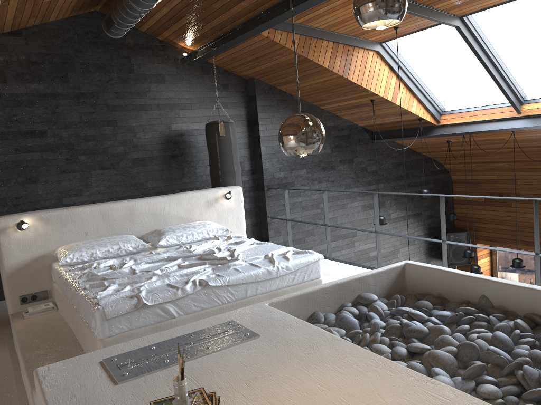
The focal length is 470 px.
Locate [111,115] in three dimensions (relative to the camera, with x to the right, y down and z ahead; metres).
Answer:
(-2.11, -1.14, 6.22)

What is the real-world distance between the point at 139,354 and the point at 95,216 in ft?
9.14

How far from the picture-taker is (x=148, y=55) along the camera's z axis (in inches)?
255

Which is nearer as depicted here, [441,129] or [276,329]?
[276,329]

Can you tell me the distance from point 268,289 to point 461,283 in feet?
4.49

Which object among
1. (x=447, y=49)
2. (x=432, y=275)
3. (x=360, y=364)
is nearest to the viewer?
(x=360, y=364)

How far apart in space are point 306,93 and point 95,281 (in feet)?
15.9

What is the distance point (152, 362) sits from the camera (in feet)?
7.10

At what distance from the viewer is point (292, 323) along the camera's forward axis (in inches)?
98.3

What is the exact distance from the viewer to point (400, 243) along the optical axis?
29.9 feet

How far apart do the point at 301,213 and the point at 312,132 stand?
6440mm

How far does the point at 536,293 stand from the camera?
270 cm

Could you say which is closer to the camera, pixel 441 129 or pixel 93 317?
pixel 93 317

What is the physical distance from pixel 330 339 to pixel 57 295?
3.01 meters

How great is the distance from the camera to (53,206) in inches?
231

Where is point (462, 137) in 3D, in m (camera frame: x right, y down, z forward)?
(3.17, -1.06, 7.74)

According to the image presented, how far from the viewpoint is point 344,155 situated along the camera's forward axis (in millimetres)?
8235

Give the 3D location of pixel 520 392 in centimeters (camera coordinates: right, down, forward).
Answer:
(108, 83, 202)

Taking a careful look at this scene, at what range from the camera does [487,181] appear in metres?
9.20

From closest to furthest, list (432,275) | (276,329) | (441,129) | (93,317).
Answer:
(276,329)
(93,317)
(432,275)
(441,129)

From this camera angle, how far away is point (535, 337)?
2.51 m

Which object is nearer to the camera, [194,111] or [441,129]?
[194,111]

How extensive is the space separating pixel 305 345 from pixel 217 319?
0.65 m
